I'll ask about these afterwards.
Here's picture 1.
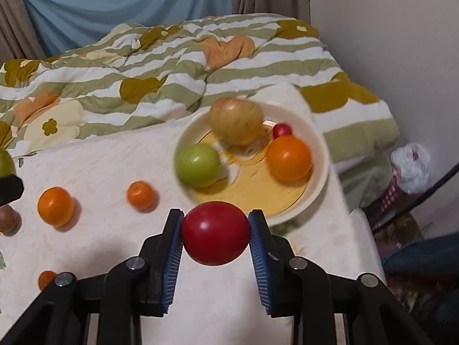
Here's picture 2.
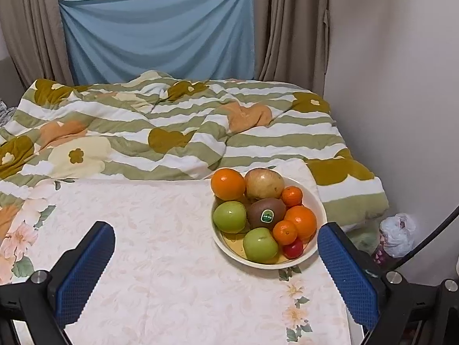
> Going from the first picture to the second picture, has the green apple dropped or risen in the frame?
Dropped.
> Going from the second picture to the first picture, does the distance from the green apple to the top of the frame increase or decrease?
Decrease.
